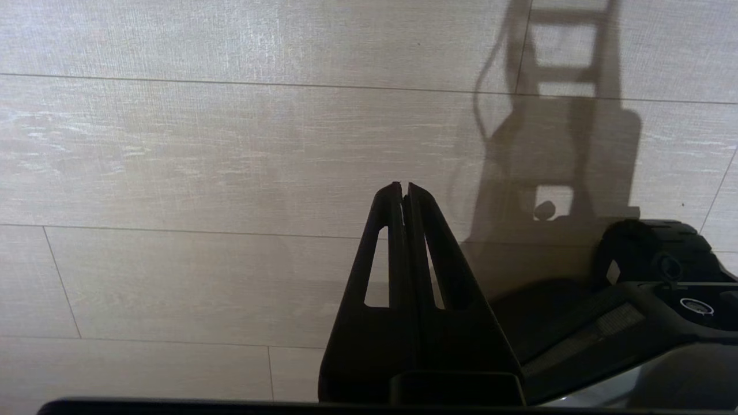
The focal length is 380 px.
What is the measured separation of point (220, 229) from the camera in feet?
1.69

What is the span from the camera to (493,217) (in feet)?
1.66

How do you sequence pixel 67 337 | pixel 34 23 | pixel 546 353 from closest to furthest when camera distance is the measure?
pixel 546 353
pixel 34 23
pixel 67 337

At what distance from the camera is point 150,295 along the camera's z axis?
56.0 centimetres

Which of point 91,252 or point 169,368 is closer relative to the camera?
point 91,252

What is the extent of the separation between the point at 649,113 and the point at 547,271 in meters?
0.24

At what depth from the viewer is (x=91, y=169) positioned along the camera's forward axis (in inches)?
19.06

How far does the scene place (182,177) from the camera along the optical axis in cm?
48.6

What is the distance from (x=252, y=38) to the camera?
0.42 metres

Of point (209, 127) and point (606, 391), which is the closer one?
point (606, 391)

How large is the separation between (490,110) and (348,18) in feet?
0.64

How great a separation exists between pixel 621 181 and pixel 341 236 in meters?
0.37

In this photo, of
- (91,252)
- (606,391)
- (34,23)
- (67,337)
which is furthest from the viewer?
(67,337)

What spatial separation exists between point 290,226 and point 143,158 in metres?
0.20

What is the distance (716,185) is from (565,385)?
1.261 ft

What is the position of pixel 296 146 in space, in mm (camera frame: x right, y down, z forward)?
(-92, -81, 469)

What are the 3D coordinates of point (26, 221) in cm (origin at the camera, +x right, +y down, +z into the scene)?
(-47.7, 1.4, 51.7)

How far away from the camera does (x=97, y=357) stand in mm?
614

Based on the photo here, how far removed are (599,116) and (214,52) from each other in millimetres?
460

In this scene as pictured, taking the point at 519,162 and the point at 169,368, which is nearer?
the point at 519,162

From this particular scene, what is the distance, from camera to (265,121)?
0.46 meters

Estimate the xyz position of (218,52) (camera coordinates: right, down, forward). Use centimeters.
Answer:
(-17.3, -18.1, 42.7)

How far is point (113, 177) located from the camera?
487 millimetres
